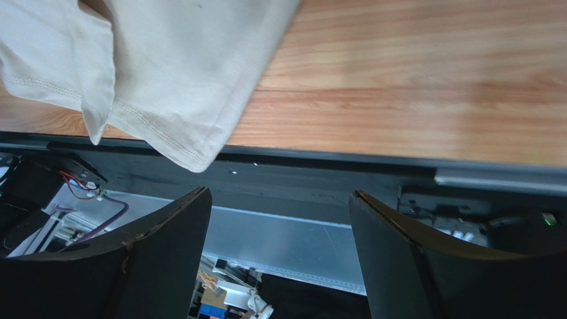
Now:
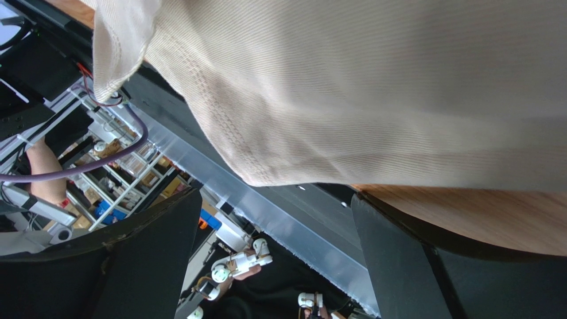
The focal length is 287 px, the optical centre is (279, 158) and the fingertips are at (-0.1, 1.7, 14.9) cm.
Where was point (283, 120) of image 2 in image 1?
[190, 119]
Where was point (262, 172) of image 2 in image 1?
[195, 157]
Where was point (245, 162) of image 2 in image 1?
[184, 156]
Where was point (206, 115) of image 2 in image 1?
[154, 138]
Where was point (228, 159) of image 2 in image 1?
[174, 159]
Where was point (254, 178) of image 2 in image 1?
[194, 164]
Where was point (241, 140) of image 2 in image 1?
[176, 143]
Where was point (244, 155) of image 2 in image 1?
[181, 151]
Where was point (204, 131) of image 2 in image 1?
[157, 150]
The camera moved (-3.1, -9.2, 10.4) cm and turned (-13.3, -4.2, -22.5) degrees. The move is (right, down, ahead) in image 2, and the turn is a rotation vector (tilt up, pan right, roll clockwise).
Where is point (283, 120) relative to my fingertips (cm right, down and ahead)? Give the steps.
Same point in image 1: (190, 119)
Lens distortion: small
Corrected for the turn = (190, 119) rotated by (13.3, 4.2, 22.5) degrees = (243, 21)
Parallax in y = 21 - 120 = -99 px
Pixels from centre = 21 - 158 = -137 px
Depth = (focal length × move down - pixels from centre × move ahead) / parallax = (287 × (-9.2) - (-137) × 10.4) / (-99) = (-2640.4 - (-1424.8)) / (-99) = -1215.6 / (-99) = 12.3 cm
Right of the camera = (x - centre x) × depth / focal length = (283 - 279) × 12.3 / 287 = 0.2 cm
Down from the camera = (y - centre y) × depth / focal length = (120 - 158) × 12.3 / 287 = -1.6 cm
From the fingertips = (right, down, depth) - fingertips = (0.2, -1.6, 12.3) - (-0.1, 1.7, 14.9) = (0.3, -3.3, -2.6) cm
If I closed now, would that point be between the fingertips? no
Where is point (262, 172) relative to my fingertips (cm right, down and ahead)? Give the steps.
Same point in image 1: (195, 157)
Lens distortion: small
Corrected for the turn = (195, 157) rotated by (13.3, 4.2, 22.5) degrees = (234, 62)
Parallax in y = 62 - 172 = -110 px
Pixels from centre = 62 - 158 = -96 px
Depth = (focal length × move down - pixels from centre × move ahead) / parallax = (287 × (-9.2) - (-96) × 10.4) / (-110) = (-2640.4 - (-998.4)) / (-110) = -1642 / (-110) = 14.9 cm
Right of the camera = (x - centre x) × depth / focal length = (262 - 279) × 14.9 / 287 = -0.9 cm
Down from the camera = (y - centre y) × depth / focal length = (172 - 158) × 14.9 / 287 = 0.7 cm
From the fingertips = (right, down, depth) - fingertips = (-0.9, 0.7, 14.9) - (-0.1, 1.7, 14.9) = (-0.8, -1.0, 0.0) cm
If I closed now, would that point be between the fingertips? maybe
